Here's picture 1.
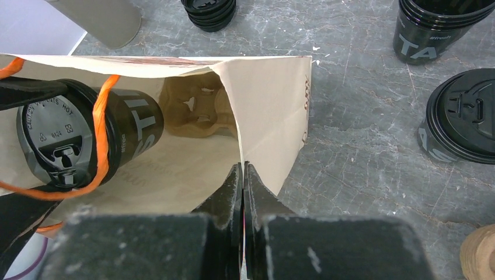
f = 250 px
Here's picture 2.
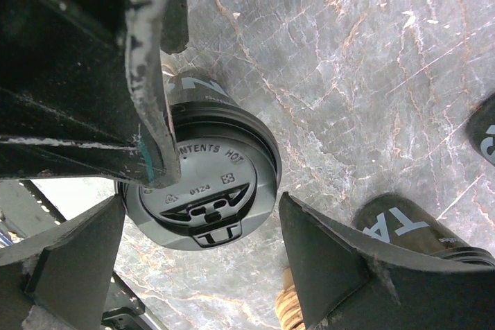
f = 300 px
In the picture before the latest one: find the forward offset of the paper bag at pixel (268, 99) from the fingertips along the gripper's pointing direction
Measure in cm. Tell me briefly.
4.5 cm ahead.
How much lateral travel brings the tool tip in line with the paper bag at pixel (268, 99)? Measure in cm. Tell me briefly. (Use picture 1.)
My estimate is 1.6 cm right.
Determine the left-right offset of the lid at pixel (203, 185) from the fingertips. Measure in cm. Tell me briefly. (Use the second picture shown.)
Best guess: 0.1 cm right.
